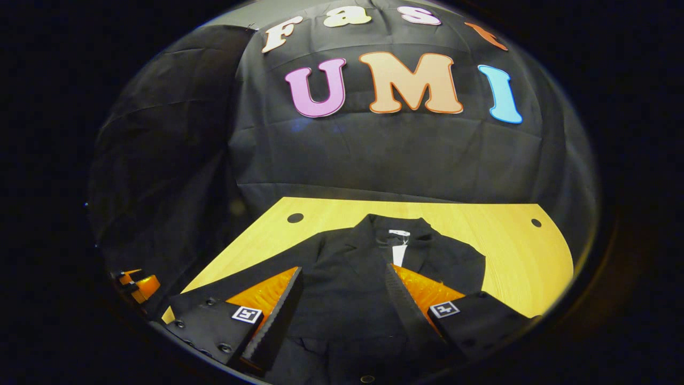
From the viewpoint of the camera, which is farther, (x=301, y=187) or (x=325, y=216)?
(x=301, y=187)

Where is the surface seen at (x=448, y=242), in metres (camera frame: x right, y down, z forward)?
(0.253, 0.088, 0.347)

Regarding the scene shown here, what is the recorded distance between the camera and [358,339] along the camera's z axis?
0.622ft

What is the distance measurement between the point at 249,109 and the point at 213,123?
0.213 m

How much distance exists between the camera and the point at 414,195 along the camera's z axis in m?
0.684

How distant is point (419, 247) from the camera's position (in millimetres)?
356

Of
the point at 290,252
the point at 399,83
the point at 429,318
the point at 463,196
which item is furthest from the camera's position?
the point at 463,196

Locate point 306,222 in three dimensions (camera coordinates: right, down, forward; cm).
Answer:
(-9.3, 4.4, 49.7)

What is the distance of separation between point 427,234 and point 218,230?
3.211 feet

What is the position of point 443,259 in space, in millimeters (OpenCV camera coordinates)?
(222, 121, 314)

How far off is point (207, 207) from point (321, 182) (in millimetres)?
619

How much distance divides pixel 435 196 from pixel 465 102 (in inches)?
18.09

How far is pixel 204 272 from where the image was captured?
317 millimetres

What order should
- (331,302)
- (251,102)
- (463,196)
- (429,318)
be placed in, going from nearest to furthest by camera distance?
(429,318), (331,302), (463,196), (251,102)

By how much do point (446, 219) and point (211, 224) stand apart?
1037 millimetres

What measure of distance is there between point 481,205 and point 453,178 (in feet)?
0.573

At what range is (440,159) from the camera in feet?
1.863

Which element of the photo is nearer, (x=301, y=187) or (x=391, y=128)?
(x=391, y=128)

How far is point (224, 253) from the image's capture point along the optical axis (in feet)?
1.265

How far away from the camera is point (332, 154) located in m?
0.723

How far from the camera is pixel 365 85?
0.516m

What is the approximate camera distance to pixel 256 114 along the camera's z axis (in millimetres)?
708
